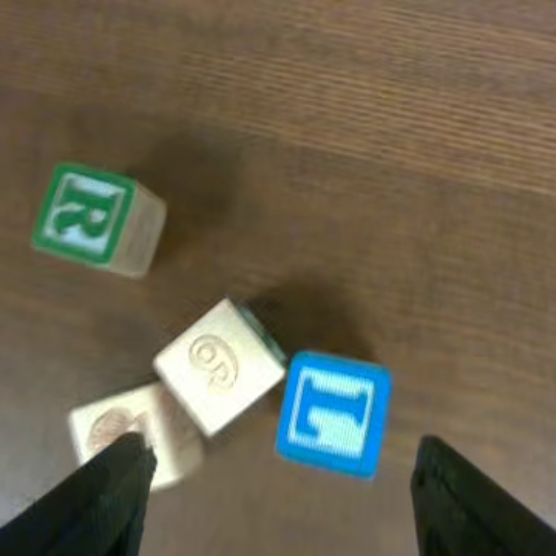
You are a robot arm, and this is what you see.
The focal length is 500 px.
Before I do anything, I need to know how wide the blue-topped block is. Give it in millimetres.
29
What's the camera depth reading for the blue-topped block? Give it in millimetres.
147
